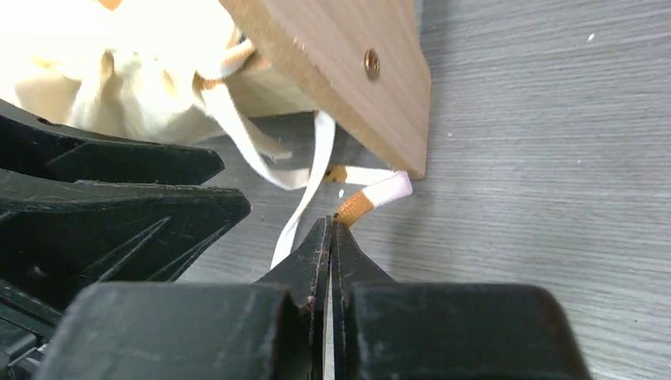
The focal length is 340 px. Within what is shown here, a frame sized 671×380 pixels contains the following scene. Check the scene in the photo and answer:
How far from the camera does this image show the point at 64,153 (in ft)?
0.509

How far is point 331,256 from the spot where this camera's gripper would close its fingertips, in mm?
42

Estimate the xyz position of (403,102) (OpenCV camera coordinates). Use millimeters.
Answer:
(34, -46, 176)

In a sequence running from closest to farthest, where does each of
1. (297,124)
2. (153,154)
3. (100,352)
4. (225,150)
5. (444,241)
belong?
(100,352) → (153,154) → (444,241) → (297,124) → (225,150)

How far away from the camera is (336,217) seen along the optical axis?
14.6cm

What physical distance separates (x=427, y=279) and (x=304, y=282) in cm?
13.8

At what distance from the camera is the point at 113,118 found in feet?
0.605

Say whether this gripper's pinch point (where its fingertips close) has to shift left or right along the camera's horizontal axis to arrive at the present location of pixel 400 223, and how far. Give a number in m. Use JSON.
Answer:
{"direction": "right", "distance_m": 0.043}

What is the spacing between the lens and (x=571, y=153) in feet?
0.599

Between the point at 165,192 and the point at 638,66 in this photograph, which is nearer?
the point at 165,192

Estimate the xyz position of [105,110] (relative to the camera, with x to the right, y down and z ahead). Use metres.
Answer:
(-0.123, -0.043, 0.180)

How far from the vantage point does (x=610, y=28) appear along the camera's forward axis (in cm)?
18.7

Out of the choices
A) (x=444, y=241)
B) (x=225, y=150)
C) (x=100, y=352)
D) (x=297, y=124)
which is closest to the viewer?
(x=100, y=352)

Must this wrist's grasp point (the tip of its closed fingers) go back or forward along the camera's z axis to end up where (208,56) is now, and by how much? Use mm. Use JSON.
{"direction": "back", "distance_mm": 26}

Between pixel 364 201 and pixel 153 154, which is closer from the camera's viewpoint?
pixel 364 201

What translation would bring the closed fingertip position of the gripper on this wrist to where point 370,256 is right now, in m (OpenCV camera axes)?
(0.025, 0.026, 0.073)

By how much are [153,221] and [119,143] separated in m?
0.053

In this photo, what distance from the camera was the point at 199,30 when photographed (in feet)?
0.414

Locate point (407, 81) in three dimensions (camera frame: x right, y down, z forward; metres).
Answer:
(0.037, -0.058, 0.182)

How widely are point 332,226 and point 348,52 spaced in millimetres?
66

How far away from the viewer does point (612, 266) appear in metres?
0.164

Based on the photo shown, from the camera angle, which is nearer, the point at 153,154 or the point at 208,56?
the point at 208,56

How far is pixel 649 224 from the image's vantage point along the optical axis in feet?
0.529

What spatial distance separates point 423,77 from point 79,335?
0.702 feet

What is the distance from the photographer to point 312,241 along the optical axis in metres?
0.116

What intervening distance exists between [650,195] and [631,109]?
0.045 metres

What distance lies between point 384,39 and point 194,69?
0.082m
